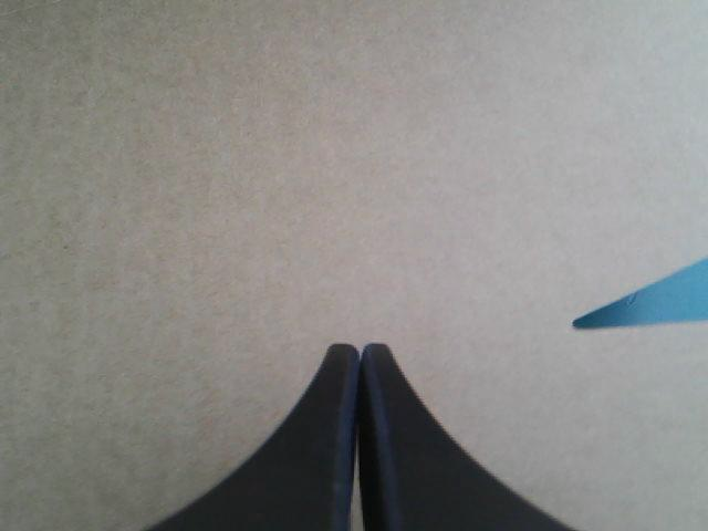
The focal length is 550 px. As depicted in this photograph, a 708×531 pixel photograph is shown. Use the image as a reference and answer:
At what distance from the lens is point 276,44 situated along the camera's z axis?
0.292m

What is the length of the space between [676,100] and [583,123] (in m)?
0.052

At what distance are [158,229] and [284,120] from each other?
0.261 ft

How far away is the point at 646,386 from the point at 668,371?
0.012m

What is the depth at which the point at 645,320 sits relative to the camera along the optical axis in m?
0.230

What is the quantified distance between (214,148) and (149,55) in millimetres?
69

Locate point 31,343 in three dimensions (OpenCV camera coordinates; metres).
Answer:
(-0.129, 0.042, 0.222)

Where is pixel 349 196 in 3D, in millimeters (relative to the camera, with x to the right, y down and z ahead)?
(-2, -20, 252)

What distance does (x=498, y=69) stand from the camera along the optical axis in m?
0.287

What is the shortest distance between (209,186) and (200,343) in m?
0.073

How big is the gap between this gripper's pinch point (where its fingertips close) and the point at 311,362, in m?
0.101

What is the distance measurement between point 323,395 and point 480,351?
0.466 ft

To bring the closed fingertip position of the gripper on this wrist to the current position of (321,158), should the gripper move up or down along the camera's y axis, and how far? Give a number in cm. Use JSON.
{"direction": "up", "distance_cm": 7.1}

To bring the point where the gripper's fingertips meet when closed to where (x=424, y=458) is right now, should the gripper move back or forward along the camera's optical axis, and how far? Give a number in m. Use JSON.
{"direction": "back", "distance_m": 0.046}

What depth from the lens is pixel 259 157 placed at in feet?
0.850

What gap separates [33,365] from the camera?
0.717ft

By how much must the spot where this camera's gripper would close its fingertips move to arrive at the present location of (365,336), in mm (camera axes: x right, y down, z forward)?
(4, 8, 102)

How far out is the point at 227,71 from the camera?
0.283 meters

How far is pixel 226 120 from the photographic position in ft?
0.878

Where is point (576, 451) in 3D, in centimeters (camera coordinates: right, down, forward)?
(8.4, 8.0, 20.7)

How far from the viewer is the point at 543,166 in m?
0.261

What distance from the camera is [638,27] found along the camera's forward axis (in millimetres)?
301
